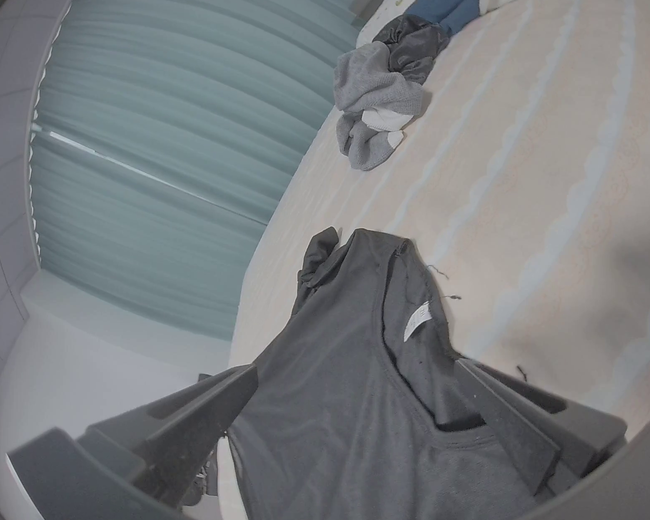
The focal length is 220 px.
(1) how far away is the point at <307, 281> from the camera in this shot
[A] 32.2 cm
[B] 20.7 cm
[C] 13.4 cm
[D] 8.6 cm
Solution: A
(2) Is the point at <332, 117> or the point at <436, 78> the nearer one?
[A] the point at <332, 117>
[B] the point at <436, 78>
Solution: B
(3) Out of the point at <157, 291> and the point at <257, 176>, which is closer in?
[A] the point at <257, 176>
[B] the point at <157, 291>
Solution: A
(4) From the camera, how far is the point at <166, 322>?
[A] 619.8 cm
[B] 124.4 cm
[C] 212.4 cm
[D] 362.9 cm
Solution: C
